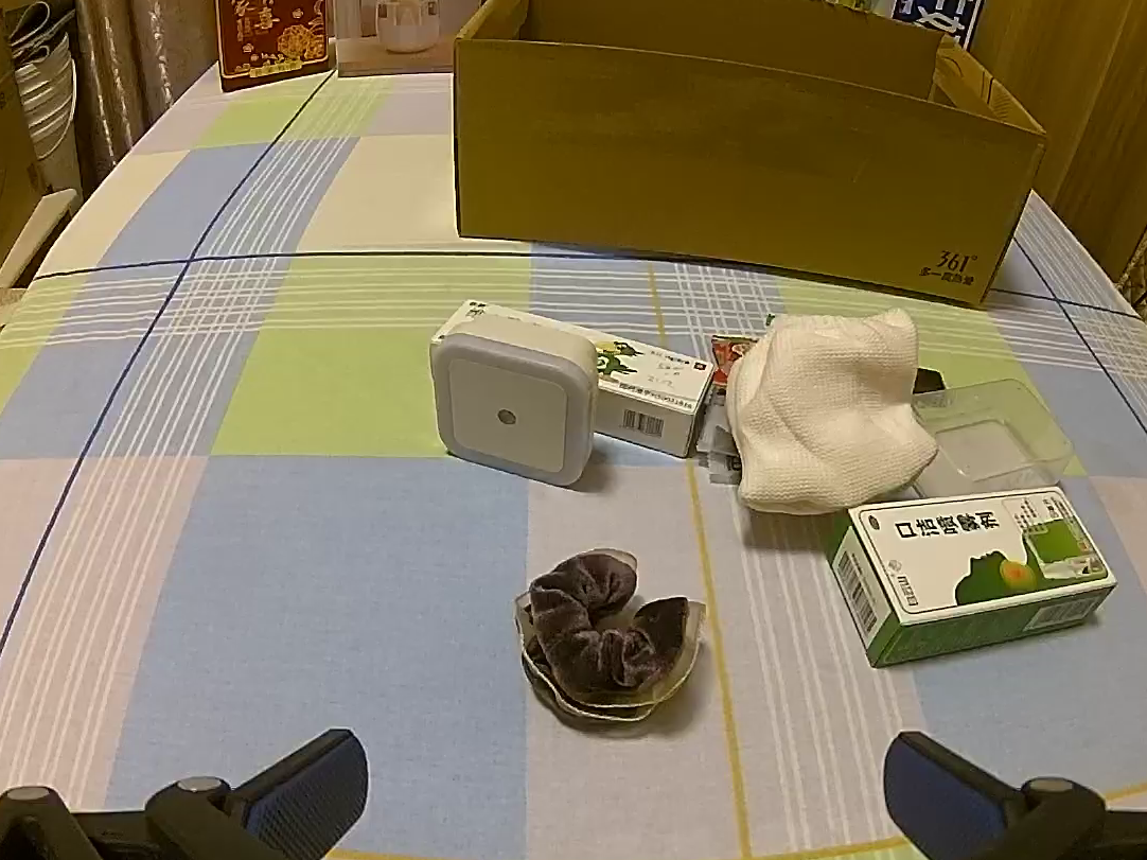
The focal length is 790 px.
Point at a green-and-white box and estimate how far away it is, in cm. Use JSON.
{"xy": [933, 578], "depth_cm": 28.4}
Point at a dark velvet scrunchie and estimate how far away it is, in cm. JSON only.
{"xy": [585, 588], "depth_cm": 25.7}
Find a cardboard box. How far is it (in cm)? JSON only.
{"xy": [621, 109], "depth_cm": 37.3}
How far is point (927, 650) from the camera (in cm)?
29.1
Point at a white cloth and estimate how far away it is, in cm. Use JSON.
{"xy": [827, 430], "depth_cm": 30.0}
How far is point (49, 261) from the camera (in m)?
0.41
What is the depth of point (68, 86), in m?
1.04
